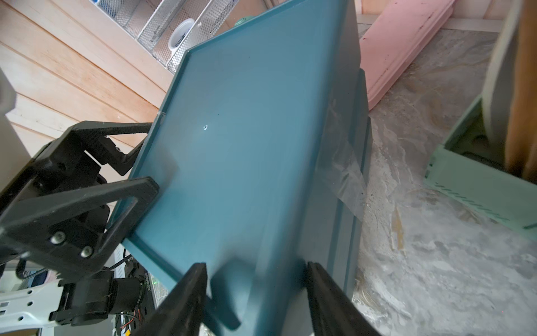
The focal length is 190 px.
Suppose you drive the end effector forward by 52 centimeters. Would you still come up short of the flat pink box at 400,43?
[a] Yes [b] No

[b]

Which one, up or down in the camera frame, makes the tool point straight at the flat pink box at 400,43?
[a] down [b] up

[b]

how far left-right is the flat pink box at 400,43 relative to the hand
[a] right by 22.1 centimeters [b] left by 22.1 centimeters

[a]

